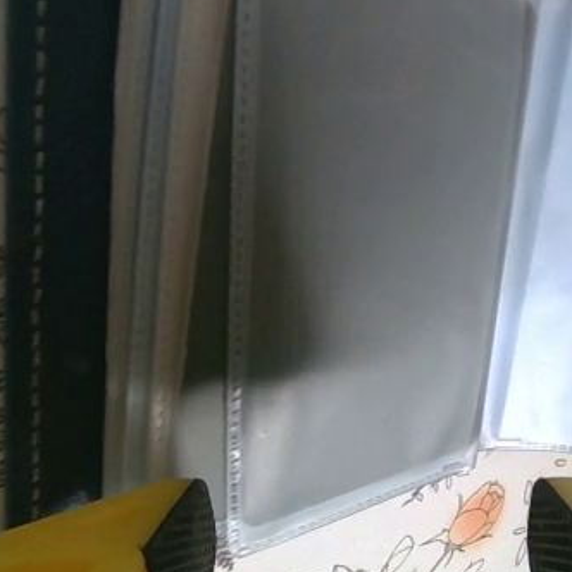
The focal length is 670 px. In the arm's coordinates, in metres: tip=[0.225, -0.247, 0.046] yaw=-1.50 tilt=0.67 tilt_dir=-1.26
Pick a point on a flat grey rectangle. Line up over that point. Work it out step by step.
Flat grey rectangle: at (378, 211)
Going straight down, the gripper lands at: (293, 444)
Gap right in the picture ≈ 0.017 m
Gap up in the picture ≈ 0.037 m
Picture right, in the arm's axes = (cos(yaw), sin(yaw)) = (cos(-1.50), sin(-1.50)) = (0.071, -0.997)
Picture up, in the arm's axes = (-sin(yaw), cos(yaw)) = (0.997, 0.071)
Move = gap right × picture right + gap up × picture up = 0.017 × (0.071, -0.997) + 0.037 × (0.997, 0.071) = (0.038, -0.014) m
Target = tip + move = (0.225, -0.247) + (0.038, -0.014) = (0.263, -0.261) m
Length of the move = √(0.038² + (-0.014)²) = 0.040 m
Lined up to begin with (within 0.02 m)? 0.040 ≥ 0.02, so no
